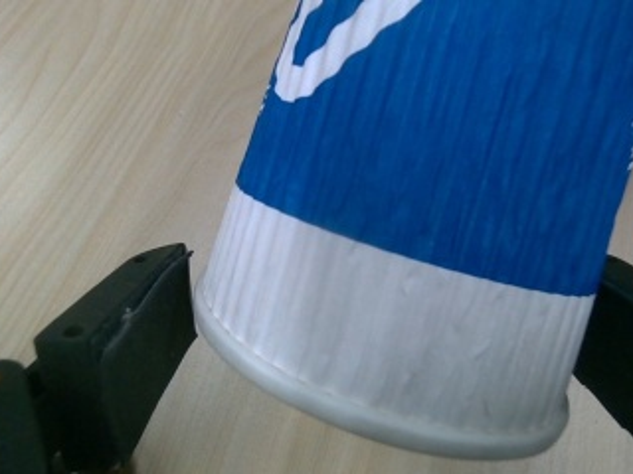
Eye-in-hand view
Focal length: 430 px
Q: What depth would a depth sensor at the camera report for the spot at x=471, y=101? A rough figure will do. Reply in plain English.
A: In camera coordinates, the spot at x=471, y=101 has a depth of 6 centimeters.
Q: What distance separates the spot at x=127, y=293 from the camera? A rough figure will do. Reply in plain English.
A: The estimated depth of the spot at x=127, y=293 from the camera is 7 centimeters.
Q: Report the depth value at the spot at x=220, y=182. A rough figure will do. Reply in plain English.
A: The camera is separated from the spot at x=220, y=182 by 23 centimeters.
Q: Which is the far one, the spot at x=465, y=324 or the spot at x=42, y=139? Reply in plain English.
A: When the spot at x=465, y=324 and the spot at x=42, y=139 are compared by camera distance, the farther is the spot at x=42, y=139.
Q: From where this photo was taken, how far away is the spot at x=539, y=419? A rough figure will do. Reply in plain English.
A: The range from the camera to the spot at x=539, y=419 is 7 centimeters.
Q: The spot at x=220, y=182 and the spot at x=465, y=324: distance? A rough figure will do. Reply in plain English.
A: The real-world distance between the spot at x=220, y=182 and the spot at x=465, y=324 is approximately 18 centimeters.
